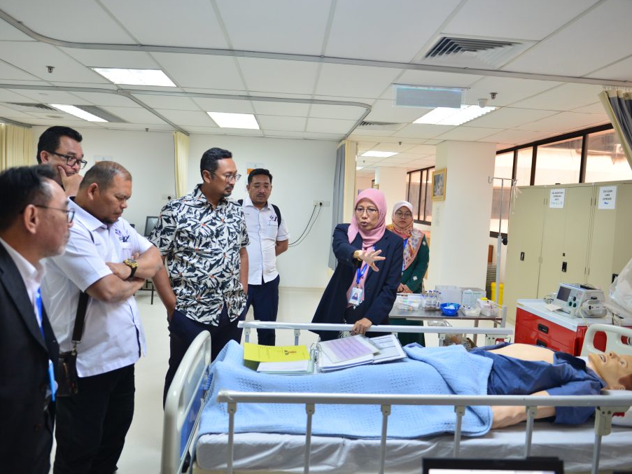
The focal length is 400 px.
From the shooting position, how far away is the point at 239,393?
139 centimetres

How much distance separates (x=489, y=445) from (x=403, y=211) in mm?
2490

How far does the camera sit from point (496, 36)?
2.65m

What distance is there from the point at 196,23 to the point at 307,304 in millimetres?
4465

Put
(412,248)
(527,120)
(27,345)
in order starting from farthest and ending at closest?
(527,120)
(412,248)
(27,345)

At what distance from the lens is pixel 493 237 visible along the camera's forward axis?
729 cm

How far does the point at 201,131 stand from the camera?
266 inches

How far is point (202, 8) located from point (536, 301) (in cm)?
363

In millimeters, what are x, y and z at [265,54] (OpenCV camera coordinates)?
(-398, -1438, 3139)

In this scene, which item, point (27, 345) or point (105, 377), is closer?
point (27, 345)

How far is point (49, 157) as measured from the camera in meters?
2.14

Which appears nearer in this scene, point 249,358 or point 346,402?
point 346,402

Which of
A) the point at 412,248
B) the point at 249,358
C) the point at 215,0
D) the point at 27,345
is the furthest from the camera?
the point at 412,248

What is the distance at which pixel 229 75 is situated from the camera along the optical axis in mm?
3671

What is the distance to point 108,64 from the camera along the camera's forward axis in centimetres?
348

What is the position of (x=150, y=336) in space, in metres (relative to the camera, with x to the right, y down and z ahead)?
(-1.82, 1.09, 4.35)

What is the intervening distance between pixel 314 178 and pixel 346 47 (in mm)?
4341

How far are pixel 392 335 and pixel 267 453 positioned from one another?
0.96 meters

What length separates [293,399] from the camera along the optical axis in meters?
1.41

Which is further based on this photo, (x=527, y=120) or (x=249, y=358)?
(x=527, y=120)

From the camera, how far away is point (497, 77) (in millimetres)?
3346

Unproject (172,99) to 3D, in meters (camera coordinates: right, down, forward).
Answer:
(-1.67, -1.59, 4.62)

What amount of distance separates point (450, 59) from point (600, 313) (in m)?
2.30
